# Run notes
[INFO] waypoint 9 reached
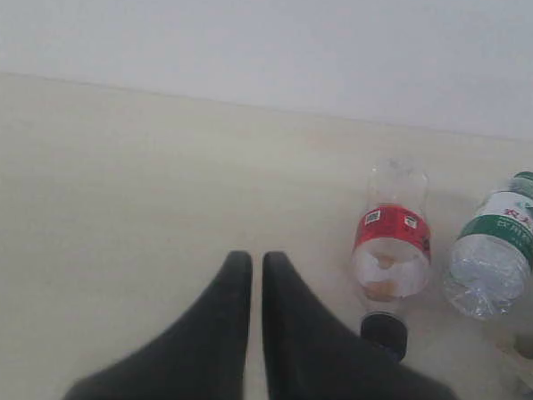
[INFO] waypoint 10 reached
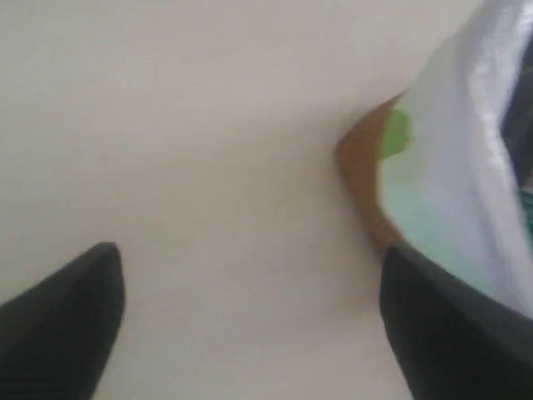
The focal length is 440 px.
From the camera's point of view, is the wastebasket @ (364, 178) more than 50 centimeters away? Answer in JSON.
{"value": false}

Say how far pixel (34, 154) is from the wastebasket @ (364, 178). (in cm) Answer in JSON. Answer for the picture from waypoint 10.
{"value_cm": 28}

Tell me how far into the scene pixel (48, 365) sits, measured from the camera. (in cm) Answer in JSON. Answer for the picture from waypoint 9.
{"value_cm": 30}

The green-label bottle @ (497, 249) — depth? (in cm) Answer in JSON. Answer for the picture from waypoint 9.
{"value_cm": 35}

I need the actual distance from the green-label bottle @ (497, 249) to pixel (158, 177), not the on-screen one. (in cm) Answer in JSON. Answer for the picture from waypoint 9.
{"value_cm": 34}

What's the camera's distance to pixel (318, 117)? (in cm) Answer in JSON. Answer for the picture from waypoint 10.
{"value_cm": 45}

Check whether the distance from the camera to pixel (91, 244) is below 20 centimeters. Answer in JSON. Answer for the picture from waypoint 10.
{"value": false}

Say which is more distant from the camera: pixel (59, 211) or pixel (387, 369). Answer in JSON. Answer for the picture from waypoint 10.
{"value": "pixel (387, 369)"}

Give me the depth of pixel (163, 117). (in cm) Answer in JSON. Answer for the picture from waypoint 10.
{"value_cm": 41}

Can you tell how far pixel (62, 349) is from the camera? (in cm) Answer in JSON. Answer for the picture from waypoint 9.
{"value_cm": 31}

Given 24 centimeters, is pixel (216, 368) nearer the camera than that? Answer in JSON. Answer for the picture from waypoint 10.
{"value": false}

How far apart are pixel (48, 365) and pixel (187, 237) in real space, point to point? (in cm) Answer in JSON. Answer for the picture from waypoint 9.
{"value_cm": 15}

